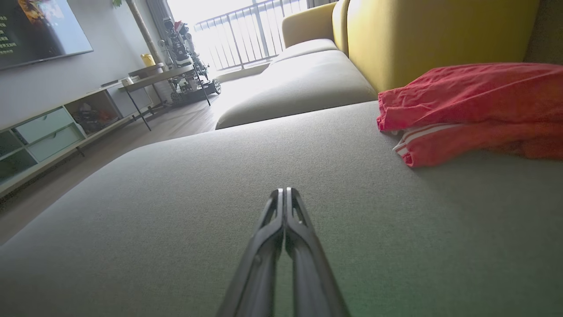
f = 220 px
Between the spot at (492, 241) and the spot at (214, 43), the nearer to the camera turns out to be the spot at (492, 241).
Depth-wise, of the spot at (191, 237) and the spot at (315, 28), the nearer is the spot at (191, 237).
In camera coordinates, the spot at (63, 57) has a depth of 211.0 cm.
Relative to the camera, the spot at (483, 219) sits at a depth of 18.2 cm.
